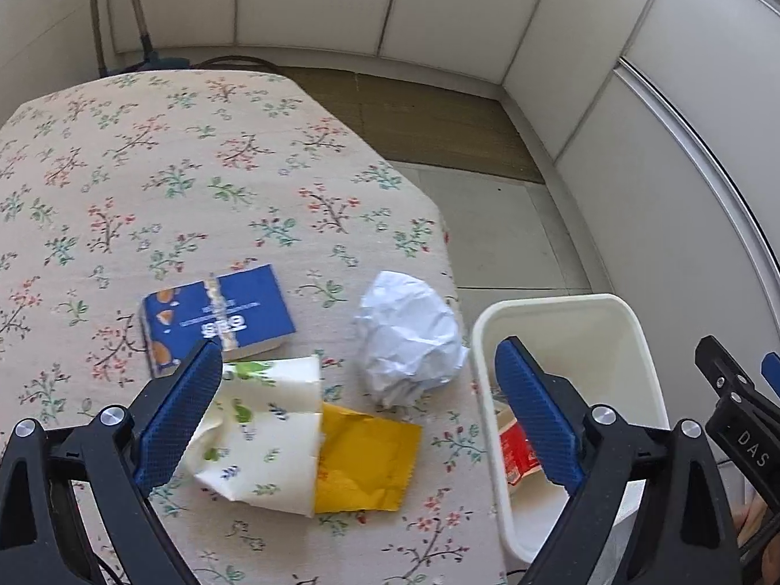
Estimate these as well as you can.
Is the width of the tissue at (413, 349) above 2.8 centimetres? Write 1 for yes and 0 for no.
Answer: 1
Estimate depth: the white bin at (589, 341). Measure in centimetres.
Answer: 33.7
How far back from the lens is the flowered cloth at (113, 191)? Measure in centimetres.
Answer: 26.9
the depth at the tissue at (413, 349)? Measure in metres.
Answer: 0.183
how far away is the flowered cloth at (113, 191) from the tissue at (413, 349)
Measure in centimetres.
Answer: 29.2
